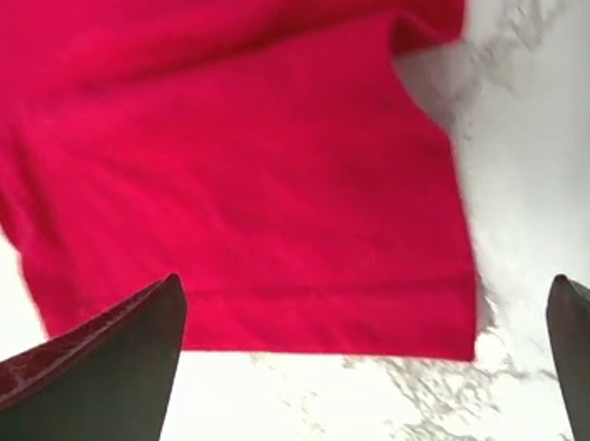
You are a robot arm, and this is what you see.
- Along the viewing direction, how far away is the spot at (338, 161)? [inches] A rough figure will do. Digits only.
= 7
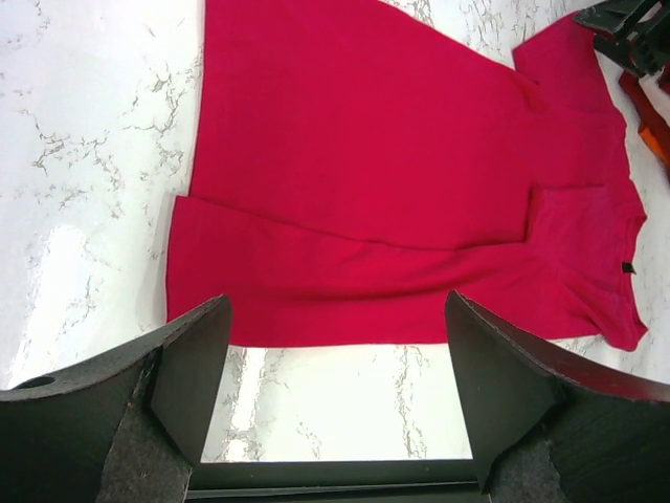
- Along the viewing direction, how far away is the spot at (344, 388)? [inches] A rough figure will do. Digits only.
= 15
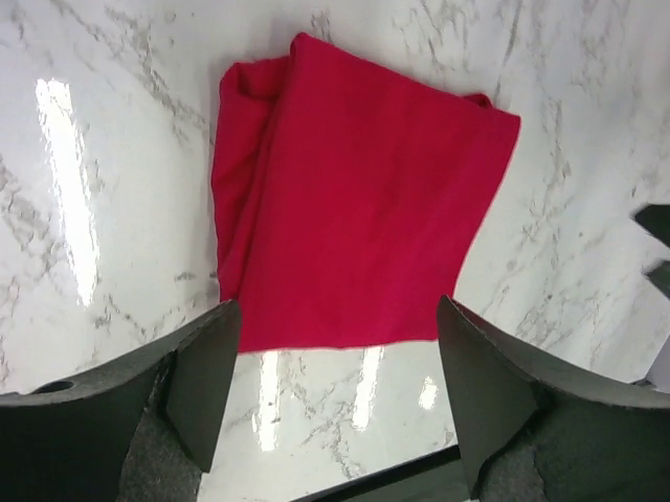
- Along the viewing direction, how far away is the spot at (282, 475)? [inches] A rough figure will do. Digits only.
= 17
